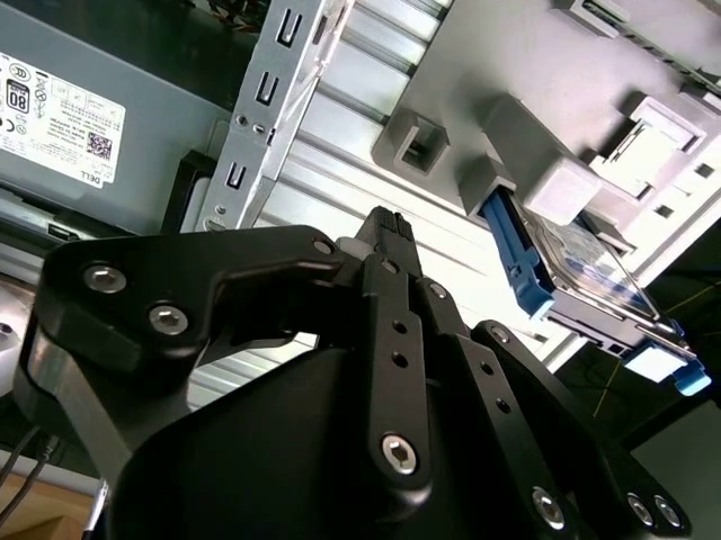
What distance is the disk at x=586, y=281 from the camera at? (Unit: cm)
24.6

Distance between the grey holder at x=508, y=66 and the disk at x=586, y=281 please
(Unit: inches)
6.3

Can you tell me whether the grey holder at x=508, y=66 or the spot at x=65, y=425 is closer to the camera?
spot at x=65, y=425

